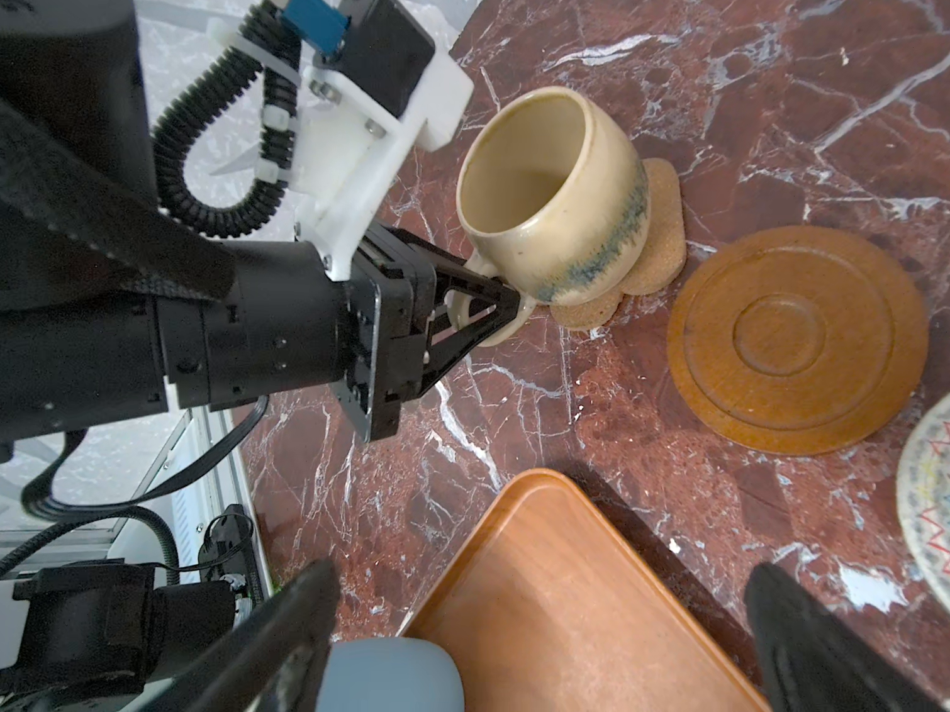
[request] Report the cream-yellow ribbed mug's offset above or below the gripper's aim line in the end effector's frame.
[reply] Up: 45 mm
[request] what's the side-to-side gap from the fingers to the round brown wooden coaster at pixel (796, 322)
[reply] Right: 132 mm
[request] How far left or right of the fingertips is the cream-yellow ribbed mug?
[reply] Right: 13 mm
[request] What is the depth gap between the gripper fingertips and the round brown wooden coaster at pixel (796, 322), along the approach direction only?
[reply] 127 mm
[request] How much farther forward along the gripper's pointing direction is the cream-yellow ribbed mug than the fingertips?
[reply] 135 mm
